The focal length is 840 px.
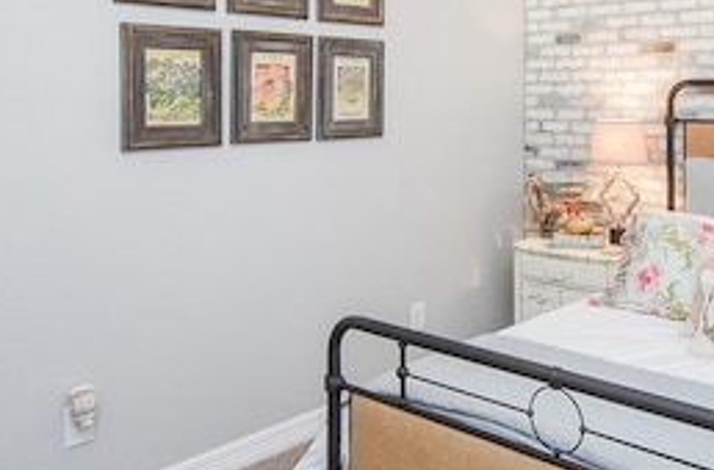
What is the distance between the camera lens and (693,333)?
2429 millimetres

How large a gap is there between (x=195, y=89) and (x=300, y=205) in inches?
25.5

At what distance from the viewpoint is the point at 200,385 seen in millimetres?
3203

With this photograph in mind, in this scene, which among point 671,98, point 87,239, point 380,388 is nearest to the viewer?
point 380,388

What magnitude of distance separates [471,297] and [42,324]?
201 cm

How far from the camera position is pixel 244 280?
3.26 metres

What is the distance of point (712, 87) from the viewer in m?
3.48

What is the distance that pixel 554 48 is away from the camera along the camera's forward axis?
4116 mm

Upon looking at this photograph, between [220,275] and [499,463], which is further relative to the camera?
[220,275]

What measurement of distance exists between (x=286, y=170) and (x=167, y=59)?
65cm

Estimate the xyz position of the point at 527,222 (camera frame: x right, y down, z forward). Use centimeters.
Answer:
(89, -7, 426)

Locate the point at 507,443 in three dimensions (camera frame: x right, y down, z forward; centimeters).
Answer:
(35, 47, 193)

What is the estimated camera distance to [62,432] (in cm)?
289

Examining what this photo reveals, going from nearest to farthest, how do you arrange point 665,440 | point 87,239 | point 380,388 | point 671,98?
point 665,440 < point 380,388 < point 87,239 < point 671,98

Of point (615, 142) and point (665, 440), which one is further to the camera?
point (615, 142)

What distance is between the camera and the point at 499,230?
4.24m

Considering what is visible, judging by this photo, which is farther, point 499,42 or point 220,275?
point 499,42

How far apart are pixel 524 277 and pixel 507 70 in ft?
3.54

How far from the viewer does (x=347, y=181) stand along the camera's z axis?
3.54 metres

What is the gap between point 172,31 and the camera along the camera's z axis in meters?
2.91

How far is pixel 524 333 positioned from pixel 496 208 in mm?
1575

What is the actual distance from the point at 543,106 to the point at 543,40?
346 millimetres

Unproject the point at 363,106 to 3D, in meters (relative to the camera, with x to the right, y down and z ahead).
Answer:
(0.04, -0.55, 3.54)
